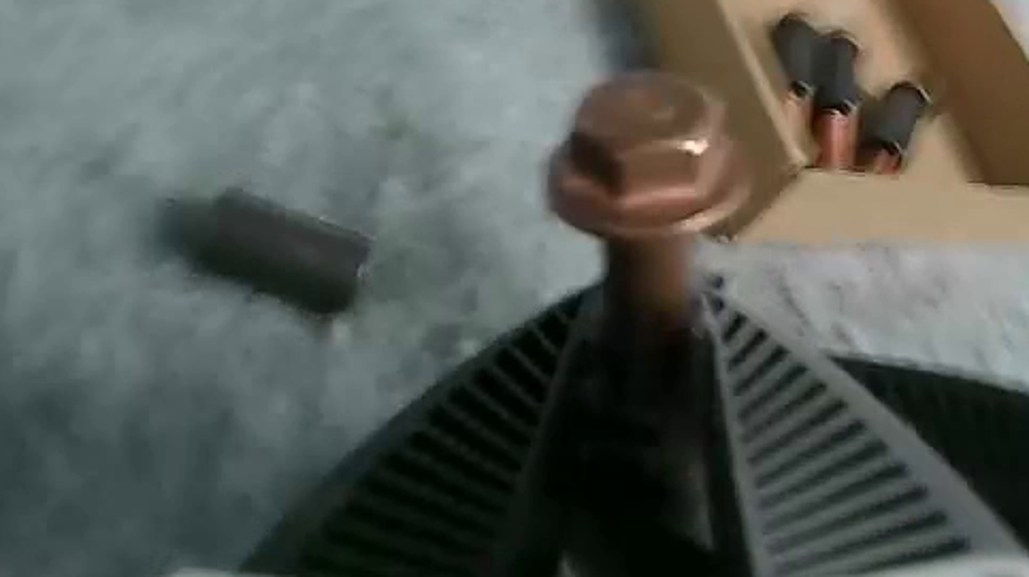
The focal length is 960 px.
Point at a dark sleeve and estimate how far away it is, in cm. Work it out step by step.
Location: (267, 248)
Edge pixels: (171, 208), (360, 280)
Apparent size = sqrt((360 - 171)^2 + (280 - 208)^2) = 202 px
Actual size: about 4.6 cm
Distance from the camera = focal length * actual size / apparent size = 960 * 4.6 / 202 = 21.9 cm
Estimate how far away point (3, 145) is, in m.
0.204
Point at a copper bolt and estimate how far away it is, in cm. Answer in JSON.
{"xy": [646, 156], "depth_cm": 10.3}
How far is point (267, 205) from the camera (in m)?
0.210
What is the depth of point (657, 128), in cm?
10.3
